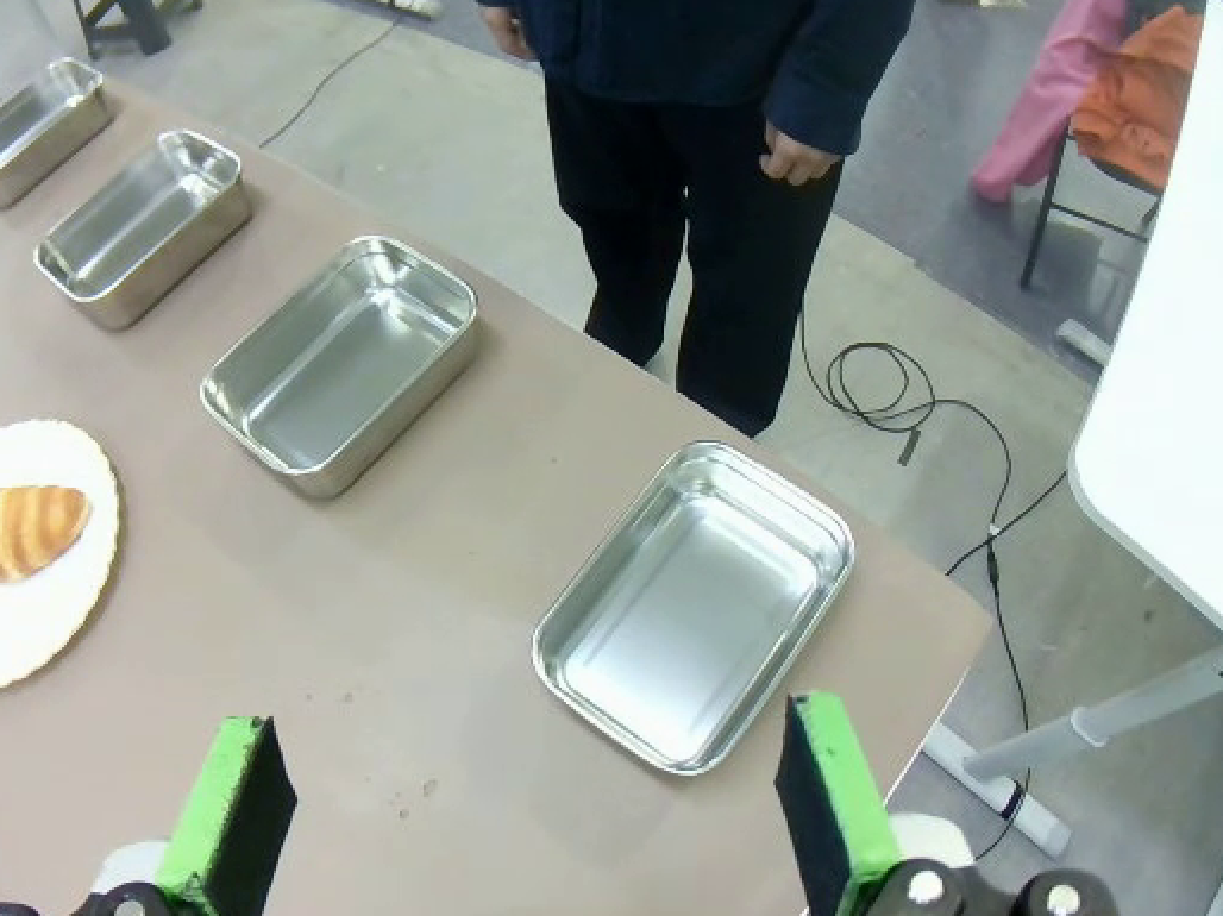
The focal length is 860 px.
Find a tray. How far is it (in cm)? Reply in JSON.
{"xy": [667, 643], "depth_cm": 52.2}
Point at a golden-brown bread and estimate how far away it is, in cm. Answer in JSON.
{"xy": [17, 531], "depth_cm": 56.3}
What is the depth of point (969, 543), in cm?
145.3
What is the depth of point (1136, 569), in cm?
138.7
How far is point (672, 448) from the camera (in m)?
0.57
